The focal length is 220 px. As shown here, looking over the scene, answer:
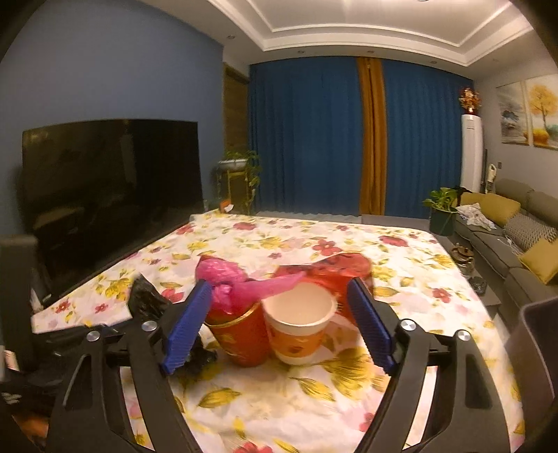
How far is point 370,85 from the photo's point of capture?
2356 mm

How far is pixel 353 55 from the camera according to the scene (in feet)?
7.213

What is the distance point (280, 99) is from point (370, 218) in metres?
2.145

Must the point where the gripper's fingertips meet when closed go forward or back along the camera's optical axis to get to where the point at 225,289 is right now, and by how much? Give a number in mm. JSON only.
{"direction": "forward", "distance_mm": 57}

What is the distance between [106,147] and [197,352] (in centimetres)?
124.0

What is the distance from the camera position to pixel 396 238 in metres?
0.518

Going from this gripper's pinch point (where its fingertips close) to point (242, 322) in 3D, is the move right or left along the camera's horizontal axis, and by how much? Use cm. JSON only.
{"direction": "left", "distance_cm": 3.2}

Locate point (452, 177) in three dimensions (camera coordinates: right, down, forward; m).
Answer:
(2.588, -0.754, 2.339)

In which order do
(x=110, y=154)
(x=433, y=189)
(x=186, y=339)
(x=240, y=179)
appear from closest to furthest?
(x=186, y=339) → (x=110, y=154) → (x=240, y=179) → (x=433, y=189)

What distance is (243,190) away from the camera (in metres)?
2.199

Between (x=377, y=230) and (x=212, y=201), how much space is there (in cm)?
179.4

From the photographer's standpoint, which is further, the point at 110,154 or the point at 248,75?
the point at 248,75

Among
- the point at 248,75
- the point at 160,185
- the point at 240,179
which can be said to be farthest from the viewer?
the point at 248,75

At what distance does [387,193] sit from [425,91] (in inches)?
68.43

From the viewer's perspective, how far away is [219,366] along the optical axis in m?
0.204

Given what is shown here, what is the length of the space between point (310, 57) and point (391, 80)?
1.239 m

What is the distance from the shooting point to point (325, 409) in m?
0.149

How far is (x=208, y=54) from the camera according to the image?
1721 mm

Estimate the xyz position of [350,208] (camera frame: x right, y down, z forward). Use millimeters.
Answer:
(1058, -285, 3000)

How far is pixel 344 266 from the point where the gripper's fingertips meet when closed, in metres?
0.116

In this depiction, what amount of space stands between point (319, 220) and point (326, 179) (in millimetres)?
590

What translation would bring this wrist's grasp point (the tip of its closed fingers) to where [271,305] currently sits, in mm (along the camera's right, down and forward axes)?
(-7, 37, 67)

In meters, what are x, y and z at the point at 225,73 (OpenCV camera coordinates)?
(-0.679, -2.035, 2.233)

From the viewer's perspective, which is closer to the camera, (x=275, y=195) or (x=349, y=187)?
(x=349, y=187)

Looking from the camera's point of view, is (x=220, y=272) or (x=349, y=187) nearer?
(x=220, y=272)

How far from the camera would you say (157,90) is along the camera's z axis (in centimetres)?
122.5

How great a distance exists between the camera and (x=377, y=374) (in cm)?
17.9
